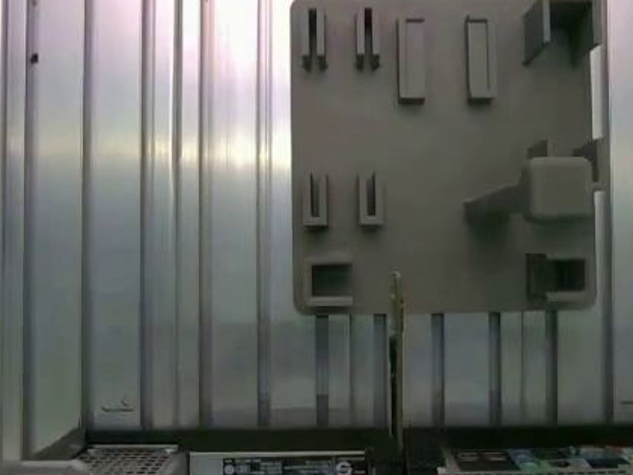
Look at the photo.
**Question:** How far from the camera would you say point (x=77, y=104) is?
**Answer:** Estimated at 421 millimetres.

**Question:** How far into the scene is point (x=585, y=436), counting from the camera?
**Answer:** It's 380 millimetres away.

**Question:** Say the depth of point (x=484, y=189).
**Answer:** I'd estimate 401 millimetres.

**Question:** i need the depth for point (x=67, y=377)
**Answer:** The camera is 416 millimetres from point (x=67, y=377).

